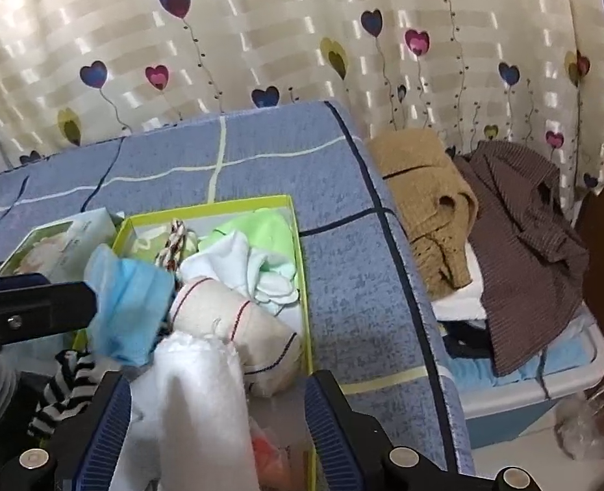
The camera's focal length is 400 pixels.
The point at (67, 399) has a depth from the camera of 0.17 metres.
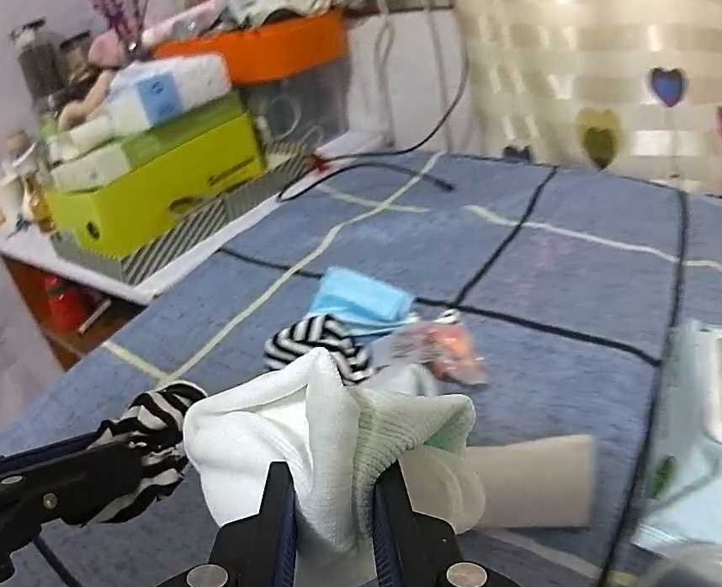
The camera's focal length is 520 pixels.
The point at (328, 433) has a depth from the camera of 0.11 metres.
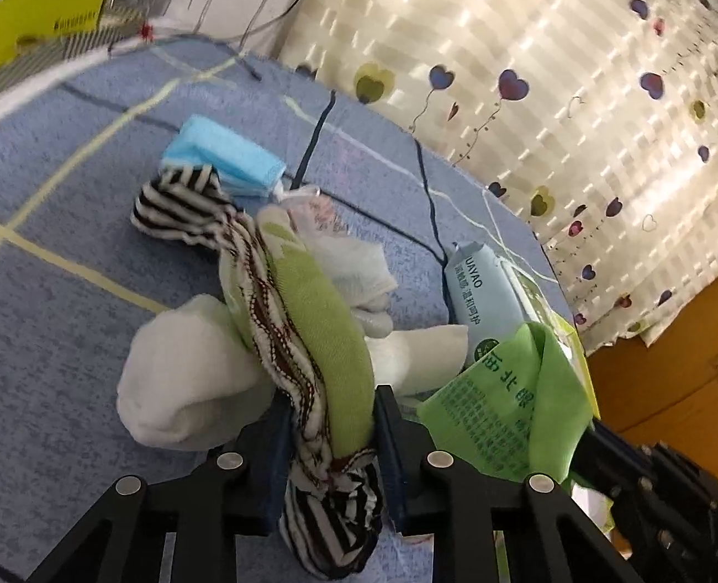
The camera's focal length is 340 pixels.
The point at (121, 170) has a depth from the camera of 0.18 metres.
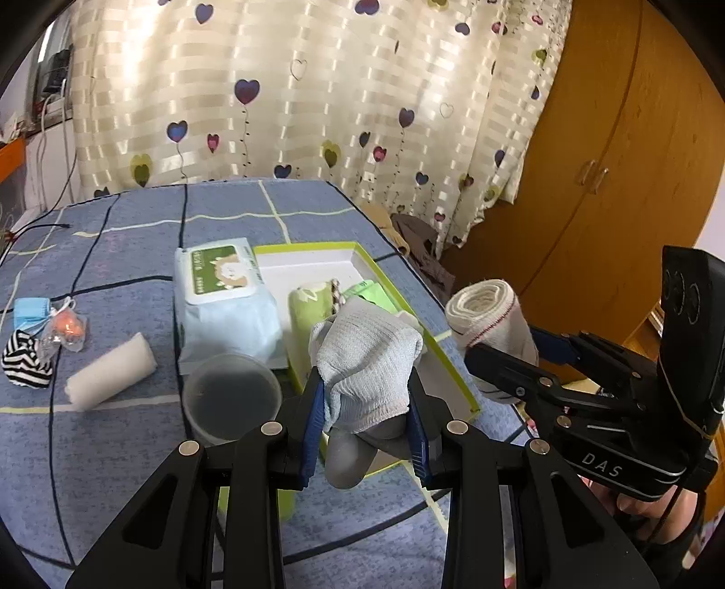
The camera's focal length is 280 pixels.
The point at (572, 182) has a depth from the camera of 0.65 metres.
